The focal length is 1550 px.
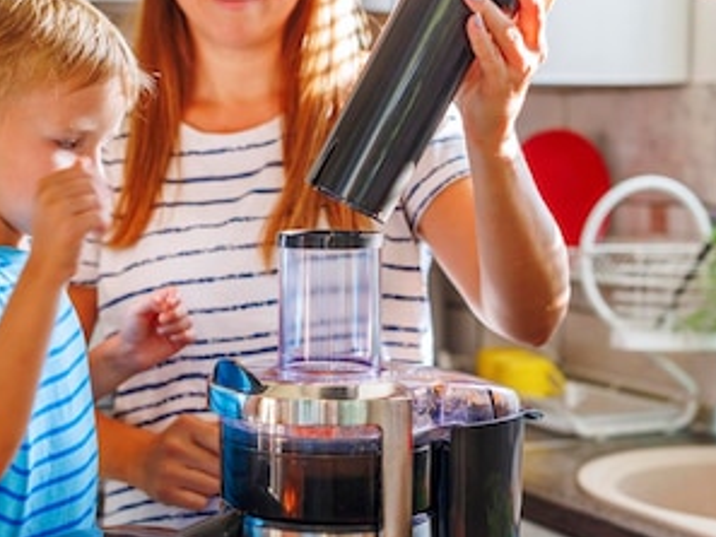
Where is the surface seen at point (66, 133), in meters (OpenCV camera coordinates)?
(-0.21, -0.10, 1.10)

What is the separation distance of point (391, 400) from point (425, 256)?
0.52 m

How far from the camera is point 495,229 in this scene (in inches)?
49.8

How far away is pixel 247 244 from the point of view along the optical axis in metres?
1.43

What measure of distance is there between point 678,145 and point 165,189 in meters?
1.23

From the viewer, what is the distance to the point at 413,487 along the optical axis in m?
0.98

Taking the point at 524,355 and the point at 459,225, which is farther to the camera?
the point at 524,355

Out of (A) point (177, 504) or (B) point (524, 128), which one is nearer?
(A) point (177, 504)

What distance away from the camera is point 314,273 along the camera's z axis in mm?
1045

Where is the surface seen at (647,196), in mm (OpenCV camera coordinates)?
(470, -117, 2565)

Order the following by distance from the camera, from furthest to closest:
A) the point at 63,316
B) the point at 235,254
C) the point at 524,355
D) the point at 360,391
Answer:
the point at 524,355 > the point at 235,254 > the point at 63,316 > the point at 360,391

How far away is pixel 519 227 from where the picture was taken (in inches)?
49.7

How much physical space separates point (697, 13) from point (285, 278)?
5.12 feet

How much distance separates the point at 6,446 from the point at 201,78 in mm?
592

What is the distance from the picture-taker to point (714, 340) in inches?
90.6

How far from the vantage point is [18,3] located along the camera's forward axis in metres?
1.11

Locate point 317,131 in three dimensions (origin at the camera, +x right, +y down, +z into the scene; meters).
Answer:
(-0.04, -0.13, 1.42)

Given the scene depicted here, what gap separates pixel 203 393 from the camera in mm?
1428

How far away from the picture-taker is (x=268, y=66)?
1.46 m

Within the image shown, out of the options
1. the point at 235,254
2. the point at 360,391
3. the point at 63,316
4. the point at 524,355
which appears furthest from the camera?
the point at 524,355

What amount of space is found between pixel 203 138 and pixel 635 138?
1.27 m

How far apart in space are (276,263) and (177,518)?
0.25 metres

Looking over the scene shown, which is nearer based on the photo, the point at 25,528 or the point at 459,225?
the point at 25,528
